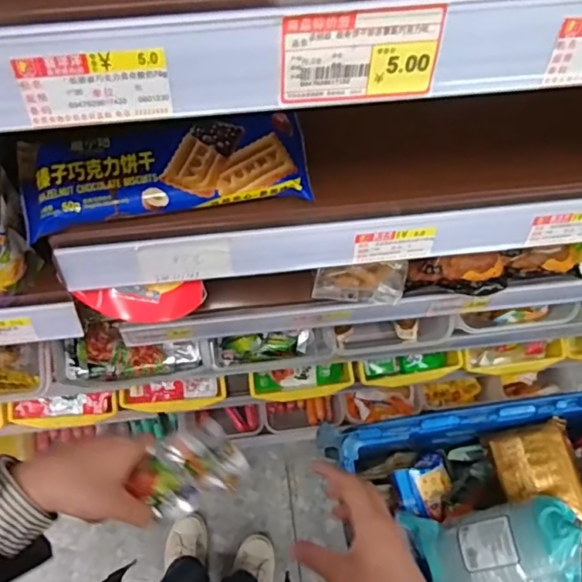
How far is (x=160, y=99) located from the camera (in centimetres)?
25.9

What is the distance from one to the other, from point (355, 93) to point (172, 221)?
189 mm

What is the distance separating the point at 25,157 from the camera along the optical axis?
41.4 cm

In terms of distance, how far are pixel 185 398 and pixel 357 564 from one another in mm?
551

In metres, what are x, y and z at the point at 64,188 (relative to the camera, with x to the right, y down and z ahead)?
(-0.160, -0.070, 0.397)

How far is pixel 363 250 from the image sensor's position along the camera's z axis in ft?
1.504

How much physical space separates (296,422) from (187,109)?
1053 mm

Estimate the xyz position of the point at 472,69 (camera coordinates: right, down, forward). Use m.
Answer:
(0.082, -0.099, 0.276)

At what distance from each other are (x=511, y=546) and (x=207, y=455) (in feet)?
1.111

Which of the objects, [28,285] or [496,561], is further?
[496,561]

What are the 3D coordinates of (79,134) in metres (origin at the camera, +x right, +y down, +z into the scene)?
(-0.153, -0.110, 0.409)

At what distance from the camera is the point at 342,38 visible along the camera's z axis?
0.839ft

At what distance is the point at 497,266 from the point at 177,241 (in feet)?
1.076

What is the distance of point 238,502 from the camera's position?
1324 mm

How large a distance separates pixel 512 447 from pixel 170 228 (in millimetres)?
548

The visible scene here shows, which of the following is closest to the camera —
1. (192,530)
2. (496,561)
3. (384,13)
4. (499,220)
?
(384,13)

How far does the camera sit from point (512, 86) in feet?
0.941

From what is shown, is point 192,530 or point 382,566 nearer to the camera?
point 382,566

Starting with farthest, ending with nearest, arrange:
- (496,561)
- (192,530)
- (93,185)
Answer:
(192,530), (496,561), (93,185)

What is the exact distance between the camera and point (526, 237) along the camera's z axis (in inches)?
18.76

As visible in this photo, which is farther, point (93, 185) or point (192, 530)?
point (192, 530)

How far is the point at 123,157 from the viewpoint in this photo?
408 mm

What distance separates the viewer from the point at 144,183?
40.4cm
